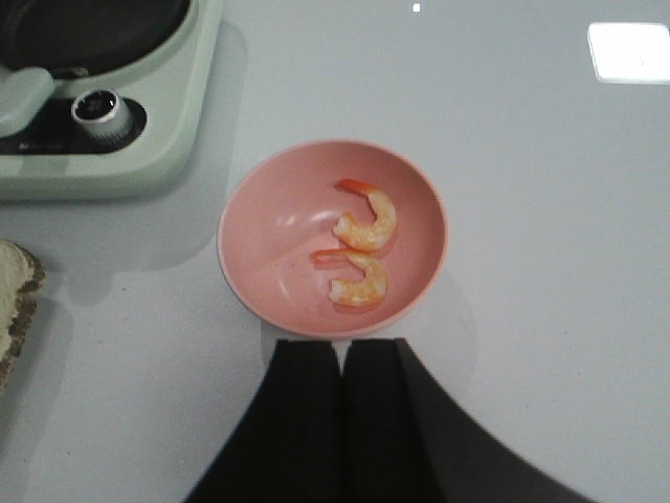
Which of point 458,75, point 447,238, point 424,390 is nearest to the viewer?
point 424,390

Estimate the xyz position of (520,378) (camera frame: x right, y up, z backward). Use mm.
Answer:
(113, -83, -310)

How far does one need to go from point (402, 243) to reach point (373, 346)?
0.767 ft

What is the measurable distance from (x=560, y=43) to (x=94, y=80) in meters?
0.378

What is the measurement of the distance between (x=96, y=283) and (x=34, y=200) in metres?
0.077

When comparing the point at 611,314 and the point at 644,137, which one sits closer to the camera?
the point at 611,314

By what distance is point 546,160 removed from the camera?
38.7 centimetres

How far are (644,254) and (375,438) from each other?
1.085 ft

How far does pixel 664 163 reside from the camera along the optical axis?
0.379 meters

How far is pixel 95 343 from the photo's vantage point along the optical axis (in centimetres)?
33.9

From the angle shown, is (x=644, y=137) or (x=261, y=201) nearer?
(x=261, y=201)

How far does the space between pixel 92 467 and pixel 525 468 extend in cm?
30.0

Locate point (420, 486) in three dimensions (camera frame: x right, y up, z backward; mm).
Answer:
(12, -34, -72)

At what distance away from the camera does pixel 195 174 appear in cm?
40.2

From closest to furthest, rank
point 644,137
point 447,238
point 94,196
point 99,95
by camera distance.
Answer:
1. point 447,238
2. point 99,95
3. point 94,196
4. point 644,137

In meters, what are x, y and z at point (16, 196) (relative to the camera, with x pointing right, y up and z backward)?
(-0.220, 0.030, -0.363)

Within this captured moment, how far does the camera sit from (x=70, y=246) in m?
0.377

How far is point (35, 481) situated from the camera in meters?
0.299

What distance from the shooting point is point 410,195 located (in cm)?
32.8

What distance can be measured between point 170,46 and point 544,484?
0.390 metres

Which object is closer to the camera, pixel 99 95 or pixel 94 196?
pixel 99 95

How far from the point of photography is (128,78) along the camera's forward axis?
37.2 cm

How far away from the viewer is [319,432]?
80mm
